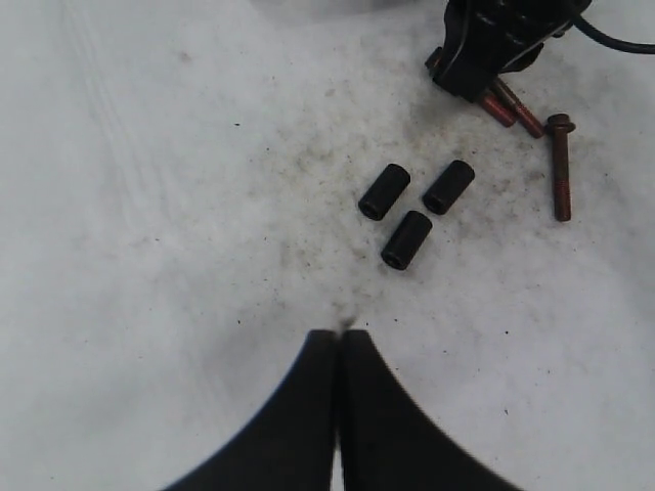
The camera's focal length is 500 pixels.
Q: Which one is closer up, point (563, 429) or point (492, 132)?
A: Point (563, 429).
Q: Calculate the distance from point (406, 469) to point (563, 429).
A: Approximately 28.4cm.
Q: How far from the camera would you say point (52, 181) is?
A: Approximately 27.6cm.
